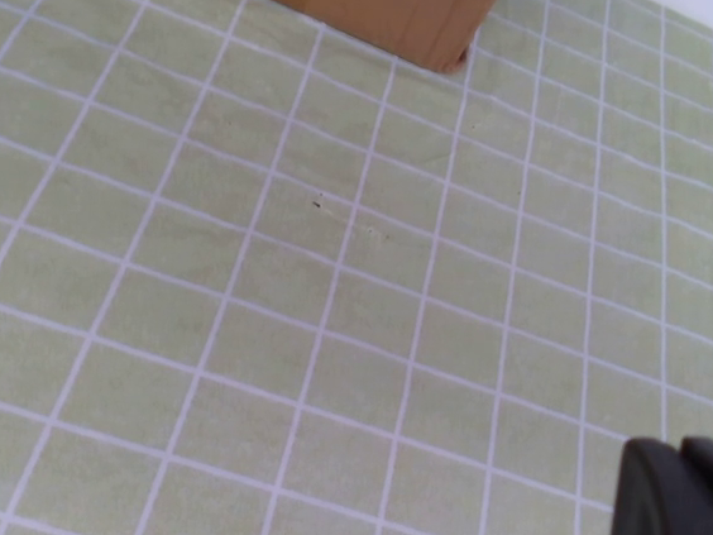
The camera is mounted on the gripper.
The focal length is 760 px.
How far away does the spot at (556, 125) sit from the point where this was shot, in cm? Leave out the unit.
52.0
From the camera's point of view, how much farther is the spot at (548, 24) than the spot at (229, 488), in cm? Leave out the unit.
23.6
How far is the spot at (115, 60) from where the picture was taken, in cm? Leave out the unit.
42.6
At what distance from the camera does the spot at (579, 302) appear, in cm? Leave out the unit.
45.0
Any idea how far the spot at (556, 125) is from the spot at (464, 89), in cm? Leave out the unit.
6.9
